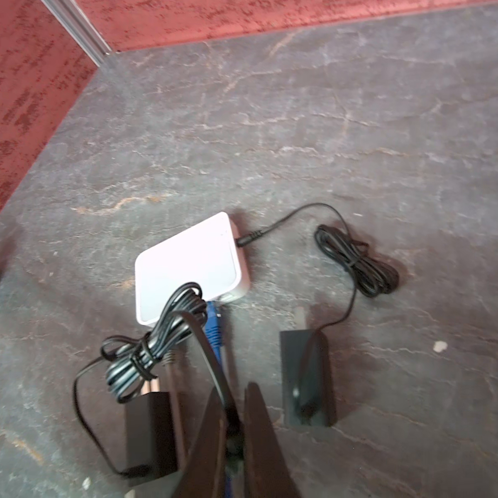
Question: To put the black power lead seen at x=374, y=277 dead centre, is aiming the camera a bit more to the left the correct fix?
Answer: No.

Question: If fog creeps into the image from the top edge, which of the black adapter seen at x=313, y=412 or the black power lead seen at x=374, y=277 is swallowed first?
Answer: The black power lead.

